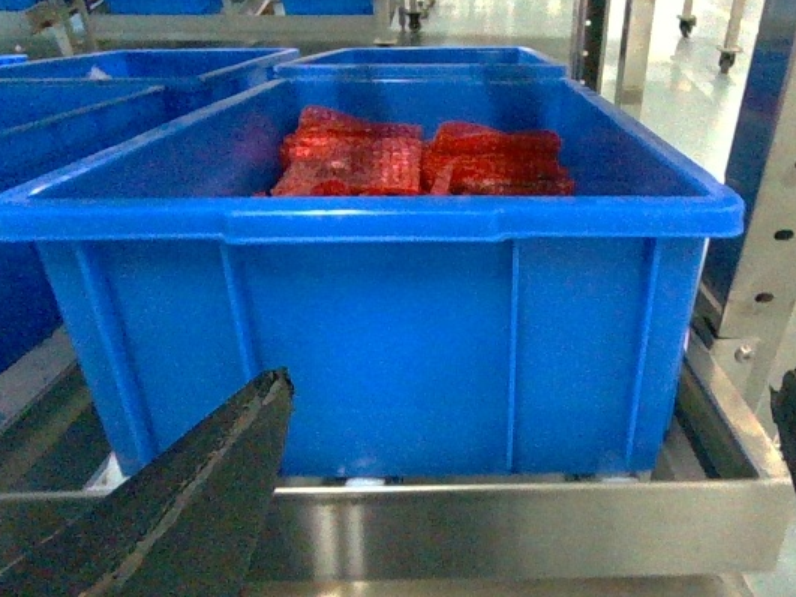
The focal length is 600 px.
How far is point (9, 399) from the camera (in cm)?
37.1
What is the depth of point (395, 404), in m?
0.317
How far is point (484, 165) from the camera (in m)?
0.617
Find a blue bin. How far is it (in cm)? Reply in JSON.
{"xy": [456, 335], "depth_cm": 29.8}
